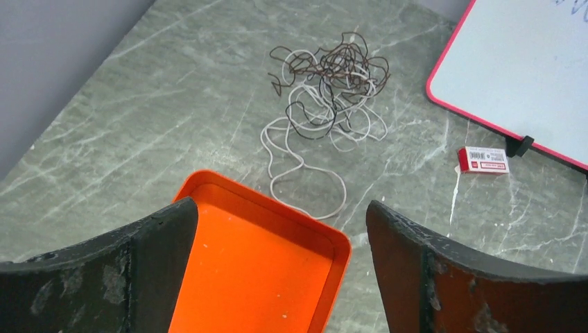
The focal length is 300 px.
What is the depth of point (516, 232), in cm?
42.1
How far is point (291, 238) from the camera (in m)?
0.353
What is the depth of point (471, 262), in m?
0.072
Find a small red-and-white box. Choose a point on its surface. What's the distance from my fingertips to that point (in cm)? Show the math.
Where the fingertips would meet: at (280, 203), depth ~ 14.9 cm
Small red-and-white box: at (480, 159), depth ~ 43.0 cm
Forward = object depth - fingertip depth = 43.0 - 14.9 = 28.1 cm
Right of the fingertips ~ 27.8 cm
Down from the fingertips ~ -3.0 cm
Distance = sqrt(forward**2 + right**2 + down**2) = sqrt(28.1**2 + 27.8**2 + (-3.0)**2) = 39.6 cm
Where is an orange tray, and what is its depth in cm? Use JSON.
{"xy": [268, 261], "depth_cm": 34.0}
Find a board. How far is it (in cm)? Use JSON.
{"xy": [509, 76], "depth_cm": 42.5}
